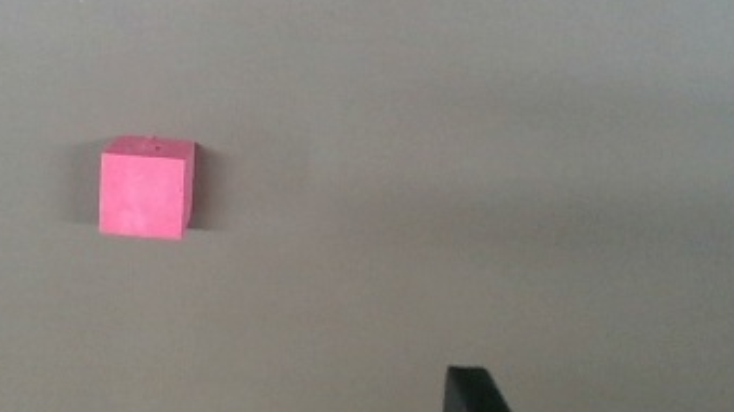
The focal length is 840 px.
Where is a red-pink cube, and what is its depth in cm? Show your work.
Location: (145, 173)
Opposite edges: (100, 183), (190, 190)
Size in the image = √((190 − 100)² + (190 − 183)²) = 90 px
Physical size ≈ 6.5 cm
Distance = focal length × physical size ÷ size in the image = 840 × 6.5 ÷ 90 = 60.7 cm
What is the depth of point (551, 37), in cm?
62.1
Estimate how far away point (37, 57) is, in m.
0.640
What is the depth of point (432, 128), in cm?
63.6
